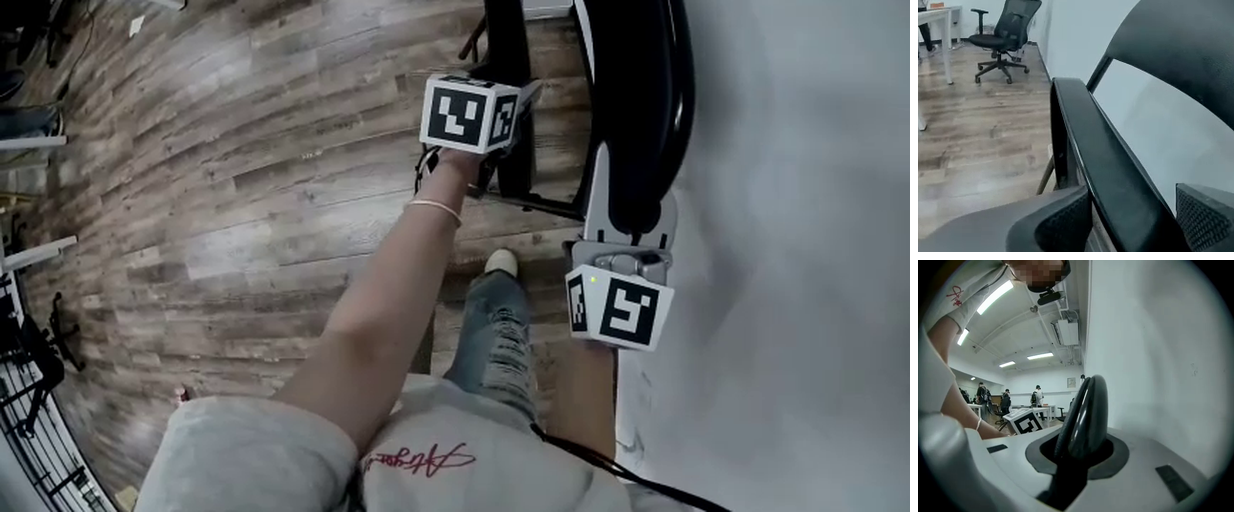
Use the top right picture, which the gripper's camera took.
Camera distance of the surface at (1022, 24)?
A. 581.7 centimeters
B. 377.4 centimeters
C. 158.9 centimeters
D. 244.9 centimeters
C.
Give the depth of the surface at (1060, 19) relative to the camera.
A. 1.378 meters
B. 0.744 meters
A.
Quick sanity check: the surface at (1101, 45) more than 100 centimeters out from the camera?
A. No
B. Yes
A.
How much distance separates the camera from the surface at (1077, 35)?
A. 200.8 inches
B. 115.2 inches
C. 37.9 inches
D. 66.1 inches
C.
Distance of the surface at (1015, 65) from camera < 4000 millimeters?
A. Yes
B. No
A.
